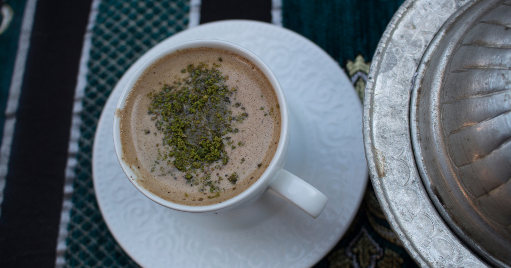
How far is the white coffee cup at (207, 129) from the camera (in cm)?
35.1
